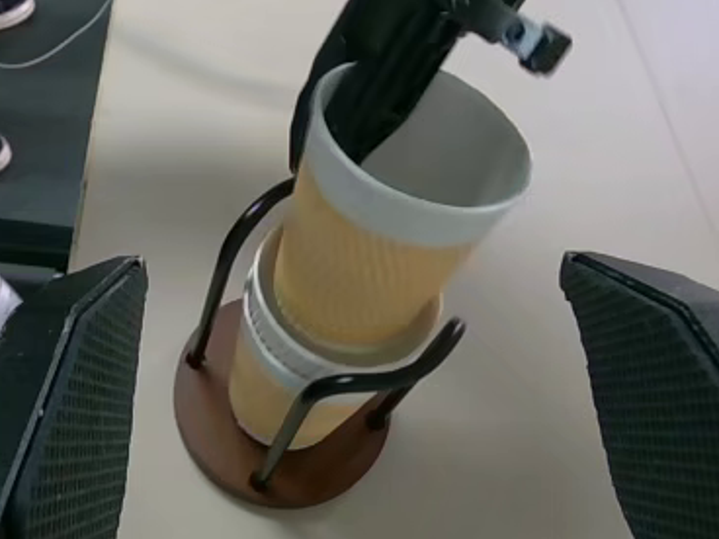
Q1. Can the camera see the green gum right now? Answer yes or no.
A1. No.

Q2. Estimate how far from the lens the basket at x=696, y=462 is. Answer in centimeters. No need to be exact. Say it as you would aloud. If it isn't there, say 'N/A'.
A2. N/A

Q3. the depth at the stacked cups at x=381, y=260 (centimeters)? No need to be exact. Say it as you would aloud. If it isn't there, say 'N/A'.
A3. Twenty-three centimetres.

